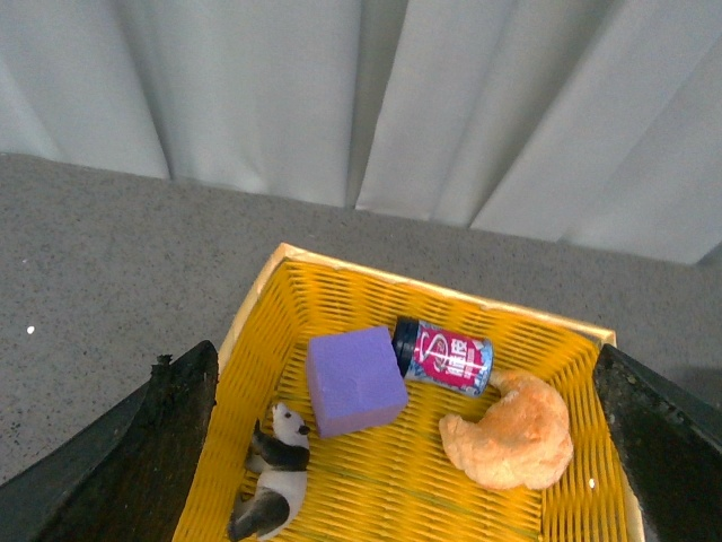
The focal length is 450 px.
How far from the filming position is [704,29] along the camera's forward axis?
0.284 m

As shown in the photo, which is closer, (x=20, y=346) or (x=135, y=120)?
(x=20, y=346)

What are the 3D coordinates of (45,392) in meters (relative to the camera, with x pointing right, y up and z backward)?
(-0.240, -0.087, -0.340)

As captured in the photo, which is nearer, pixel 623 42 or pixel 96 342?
pixel 623 42

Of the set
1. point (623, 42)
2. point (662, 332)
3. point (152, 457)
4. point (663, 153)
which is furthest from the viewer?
point (662, 332)

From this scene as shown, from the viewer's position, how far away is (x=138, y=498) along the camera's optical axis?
71 mm

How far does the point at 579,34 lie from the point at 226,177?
0.343 m

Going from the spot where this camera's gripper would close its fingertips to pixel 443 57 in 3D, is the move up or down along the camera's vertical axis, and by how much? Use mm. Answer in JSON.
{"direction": "up", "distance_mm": 171}

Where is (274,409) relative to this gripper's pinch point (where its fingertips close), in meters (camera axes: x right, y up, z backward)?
(-0.070, -0.074, -0.213)

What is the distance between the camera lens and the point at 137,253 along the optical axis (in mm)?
417

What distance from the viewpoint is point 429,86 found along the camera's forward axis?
1.084 feet

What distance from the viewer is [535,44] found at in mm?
326

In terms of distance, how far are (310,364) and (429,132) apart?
0.686ft

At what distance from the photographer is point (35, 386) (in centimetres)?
34.1

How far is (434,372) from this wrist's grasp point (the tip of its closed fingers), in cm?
24.7

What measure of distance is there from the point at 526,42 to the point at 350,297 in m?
0.233

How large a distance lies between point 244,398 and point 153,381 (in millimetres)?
251

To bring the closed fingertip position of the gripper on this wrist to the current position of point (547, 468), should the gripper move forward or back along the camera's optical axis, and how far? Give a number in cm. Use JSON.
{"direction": "forward", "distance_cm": 19.7}

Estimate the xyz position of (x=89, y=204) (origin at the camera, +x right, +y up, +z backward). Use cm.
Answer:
(-26.7, 7.2, -44.1)

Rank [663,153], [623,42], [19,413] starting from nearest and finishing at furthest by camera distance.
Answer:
[623,42]
[19,413]
[663,153]

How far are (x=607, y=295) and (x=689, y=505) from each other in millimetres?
435

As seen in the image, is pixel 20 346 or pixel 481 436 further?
pixel 20 346

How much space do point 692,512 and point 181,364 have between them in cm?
9.4

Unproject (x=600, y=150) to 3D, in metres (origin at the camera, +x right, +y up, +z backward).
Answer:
(0.199, 0.105, -0.370)

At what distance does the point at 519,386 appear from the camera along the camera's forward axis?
33.9 cm

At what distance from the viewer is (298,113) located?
15.00 inches

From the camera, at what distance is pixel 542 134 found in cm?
35.8
